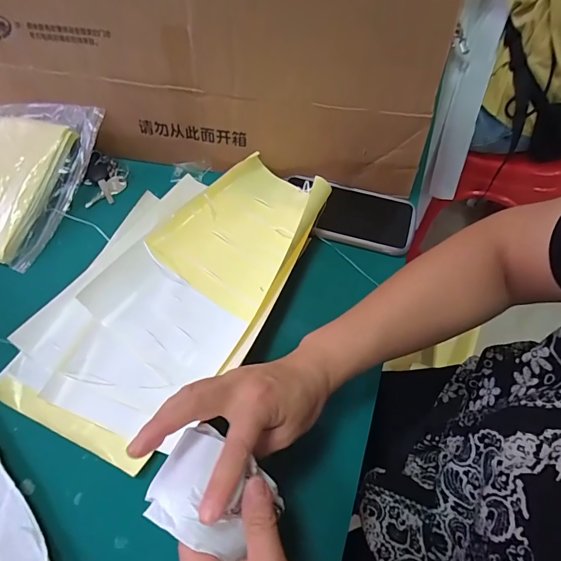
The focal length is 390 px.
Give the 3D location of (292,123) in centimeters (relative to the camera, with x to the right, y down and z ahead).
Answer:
(1.4, -19.3, 48.4)

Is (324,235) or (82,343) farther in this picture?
(324,235)

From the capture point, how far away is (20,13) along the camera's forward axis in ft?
1.529

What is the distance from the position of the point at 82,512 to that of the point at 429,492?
313 mm

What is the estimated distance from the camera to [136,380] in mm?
383

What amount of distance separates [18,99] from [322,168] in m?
0.433

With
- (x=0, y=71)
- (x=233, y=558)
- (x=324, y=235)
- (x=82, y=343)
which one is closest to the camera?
(x=233, y=558)

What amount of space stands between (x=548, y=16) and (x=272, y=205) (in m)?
0.627

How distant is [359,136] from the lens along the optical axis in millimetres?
476

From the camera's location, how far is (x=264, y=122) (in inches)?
19.14

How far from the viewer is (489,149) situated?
0.873 meters

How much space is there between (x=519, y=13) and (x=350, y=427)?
826 millimetres

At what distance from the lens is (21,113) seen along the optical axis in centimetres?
55.1

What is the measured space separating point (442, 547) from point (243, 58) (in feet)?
1.619

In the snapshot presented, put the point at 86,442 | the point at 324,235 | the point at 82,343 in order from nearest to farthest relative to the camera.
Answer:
the point at 86,442 < the point at 82,343 < the point at 324,235

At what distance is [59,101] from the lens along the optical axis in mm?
533

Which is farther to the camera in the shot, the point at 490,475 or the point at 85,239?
the point at 85,239

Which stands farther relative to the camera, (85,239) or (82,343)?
(85,239)

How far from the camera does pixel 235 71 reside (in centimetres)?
44.1

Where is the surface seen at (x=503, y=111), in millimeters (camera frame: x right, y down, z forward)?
(443, -337, 782)

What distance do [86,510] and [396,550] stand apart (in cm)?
28.8

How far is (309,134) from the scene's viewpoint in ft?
1.610

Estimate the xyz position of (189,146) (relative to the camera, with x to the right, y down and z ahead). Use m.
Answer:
(-0.123, -0.180, 0.530)
